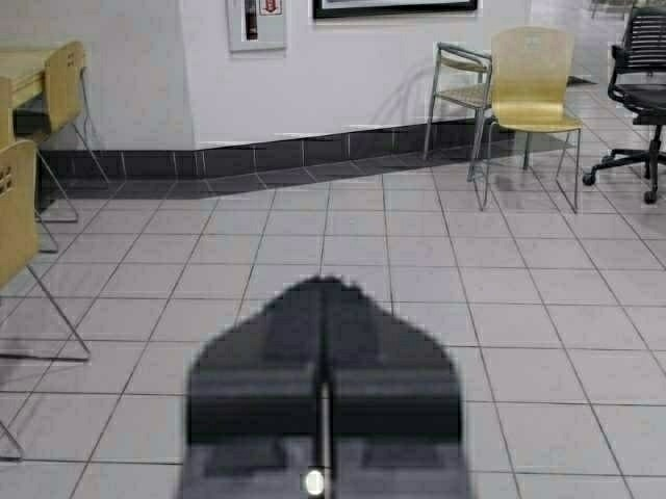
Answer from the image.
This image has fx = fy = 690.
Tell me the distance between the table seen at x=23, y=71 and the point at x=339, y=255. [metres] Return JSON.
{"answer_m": 1.46}

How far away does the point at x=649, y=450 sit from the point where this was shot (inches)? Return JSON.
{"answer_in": 70}

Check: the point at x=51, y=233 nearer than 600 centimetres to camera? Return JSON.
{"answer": true}

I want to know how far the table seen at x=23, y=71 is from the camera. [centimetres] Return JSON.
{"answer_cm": 273}

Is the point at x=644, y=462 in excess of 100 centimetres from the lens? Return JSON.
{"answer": true}

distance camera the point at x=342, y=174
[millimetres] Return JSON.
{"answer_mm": 3515}

